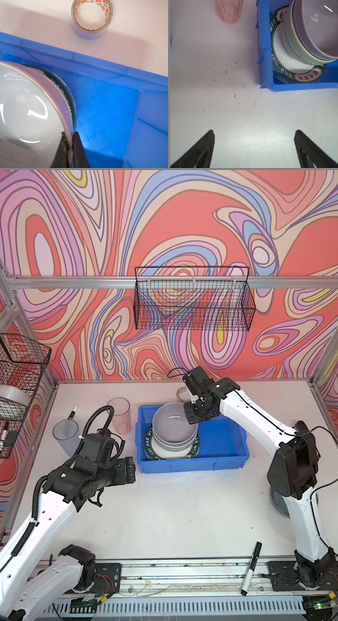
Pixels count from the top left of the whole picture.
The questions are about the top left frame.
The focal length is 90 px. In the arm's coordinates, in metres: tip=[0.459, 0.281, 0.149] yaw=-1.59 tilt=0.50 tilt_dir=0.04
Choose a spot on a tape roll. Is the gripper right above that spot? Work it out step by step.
Tape roll: pixel (92, 19)
Spot straight below the gripper: (70, 113)
Offset right in the image ≈ 0.051 m
Offset up in the image ≈ 0.198 m
Image right, in the arm's axes = (cos(yaw), sin(yaw)) = (cos(-1.59), sin(-1.59)) = (-0.019, -1.000)
Image up, in the arm's axes = (-sin(yaw), cos(yaw)) = (1.000, -0.019)
Move = offset right × image right + offset up × image up = 0.051 × (-0.019, -1.000) + 0.198 × (1.000, -0.019) = (0.197, -0.055) m
Goal = tip + move = (0.459, 0.281) + (0.197, -0.055) = (0.656, 0.226) m
Distance to move = √(0.197² + (-0.055)²) = 0.205 m
Lined up (within 0.02 m)? 0.205 ≥ 0.02, so no
